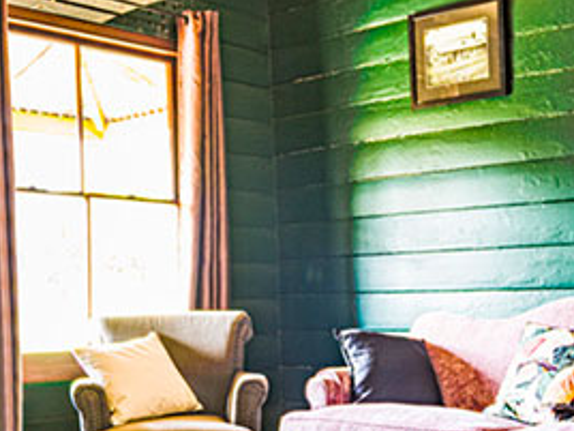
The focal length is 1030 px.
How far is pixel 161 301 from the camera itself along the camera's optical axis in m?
5.42

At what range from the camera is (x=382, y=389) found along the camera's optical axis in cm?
429

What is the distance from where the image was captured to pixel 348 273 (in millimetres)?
5546

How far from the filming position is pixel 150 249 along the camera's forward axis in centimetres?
539

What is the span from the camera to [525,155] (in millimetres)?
4790

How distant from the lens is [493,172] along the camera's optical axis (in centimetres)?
491

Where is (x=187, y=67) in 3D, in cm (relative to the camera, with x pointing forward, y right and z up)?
(549, -53, 78)

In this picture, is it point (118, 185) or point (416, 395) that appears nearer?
point (416, 395)

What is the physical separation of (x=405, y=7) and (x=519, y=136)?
984mm

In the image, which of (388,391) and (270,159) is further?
(270,159)

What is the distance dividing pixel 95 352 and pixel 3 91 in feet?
4.01

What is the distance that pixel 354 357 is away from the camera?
440cm

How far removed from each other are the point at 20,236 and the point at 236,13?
6.27 ft

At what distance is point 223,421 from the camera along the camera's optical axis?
14.8 ft

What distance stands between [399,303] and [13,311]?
1949 millimetres

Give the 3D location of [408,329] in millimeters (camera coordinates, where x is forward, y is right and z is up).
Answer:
(5238, 621, -583)

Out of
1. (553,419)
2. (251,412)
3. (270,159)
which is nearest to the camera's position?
(553,419)

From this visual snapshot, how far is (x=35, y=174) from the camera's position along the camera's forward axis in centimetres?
490

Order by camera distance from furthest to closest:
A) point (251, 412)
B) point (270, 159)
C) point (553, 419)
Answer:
point (270, 159) → point (251, 412) → point (553, 419)

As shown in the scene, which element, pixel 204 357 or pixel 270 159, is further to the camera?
pixel 270 159

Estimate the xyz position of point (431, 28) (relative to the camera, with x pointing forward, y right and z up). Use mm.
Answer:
(5174, 725, 930)

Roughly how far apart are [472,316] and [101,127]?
81.7 inches

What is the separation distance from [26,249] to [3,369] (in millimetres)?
663
